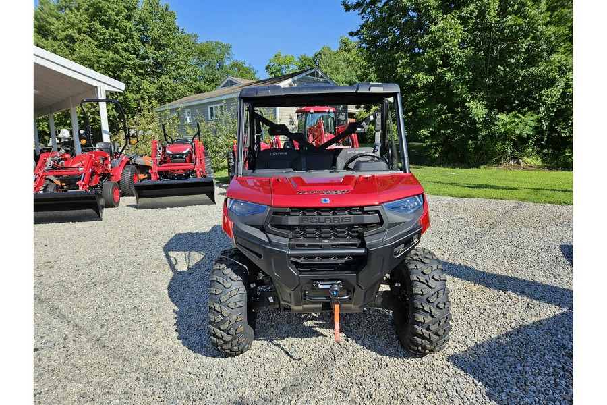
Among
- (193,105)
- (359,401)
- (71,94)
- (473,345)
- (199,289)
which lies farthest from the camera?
(193,105)

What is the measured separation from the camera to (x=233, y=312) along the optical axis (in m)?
2.58

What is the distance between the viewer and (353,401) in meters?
2.32

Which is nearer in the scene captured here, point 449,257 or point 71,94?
point 449,257

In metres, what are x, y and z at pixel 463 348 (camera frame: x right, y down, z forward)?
(1.23, 1.13, 2.81)

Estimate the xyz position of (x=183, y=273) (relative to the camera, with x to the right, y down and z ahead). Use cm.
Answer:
(-149, 88, 452)

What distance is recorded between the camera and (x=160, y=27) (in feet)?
99.5

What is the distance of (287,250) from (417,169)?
584 inches

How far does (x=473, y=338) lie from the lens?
2951 mm

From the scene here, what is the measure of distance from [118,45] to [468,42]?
24508 millimetres

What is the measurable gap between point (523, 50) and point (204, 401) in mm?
17287

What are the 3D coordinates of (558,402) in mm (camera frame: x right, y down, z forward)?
(1569, 1232, 2250)

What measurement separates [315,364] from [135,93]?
30.4 meters

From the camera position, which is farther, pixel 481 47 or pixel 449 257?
pixel 481 47

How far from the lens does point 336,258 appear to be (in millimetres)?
2422

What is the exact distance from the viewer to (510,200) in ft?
27.7

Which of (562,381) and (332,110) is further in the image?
(332,110)

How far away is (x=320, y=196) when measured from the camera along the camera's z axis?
94.2 inches

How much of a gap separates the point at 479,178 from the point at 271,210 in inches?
456

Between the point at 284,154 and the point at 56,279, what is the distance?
10.9ft

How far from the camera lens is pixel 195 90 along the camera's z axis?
35562 millimetres

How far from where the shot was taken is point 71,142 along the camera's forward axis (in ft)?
74.1

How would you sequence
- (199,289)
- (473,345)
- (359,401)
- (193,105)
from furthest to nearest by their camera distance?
(193,105)
(199,289)
(473,345)
(359,401)
